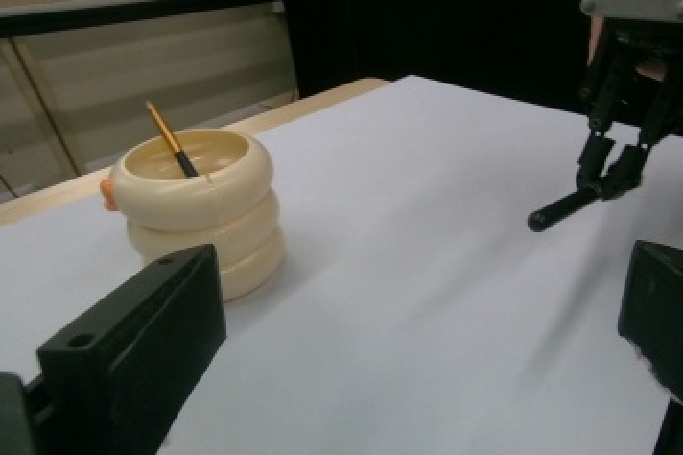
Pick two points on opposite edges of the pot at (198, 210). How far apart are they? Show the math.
Actual span ≈ 9.5 cm
Edges: (130, 228), (277, 204)
Span in pixels = √((277 - 130)² + (228 - 204)²) = 149 px
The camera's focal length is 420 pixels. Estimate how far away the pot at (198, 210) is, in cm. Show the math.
Distance from the camera = focal length · actual span / span in pixels = 420 · 9.5 / 149 = 26.8 cm
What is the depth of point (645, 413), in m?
0.232
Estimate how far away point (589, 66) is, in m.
0.279
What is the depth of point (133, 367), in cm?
6.1
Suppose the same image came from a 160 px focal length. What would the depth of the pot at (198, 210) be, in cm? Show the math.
Distance from the camera = focal length · actual span / span in pixels = 160 · 9.5 / 149 = 10.2 cm
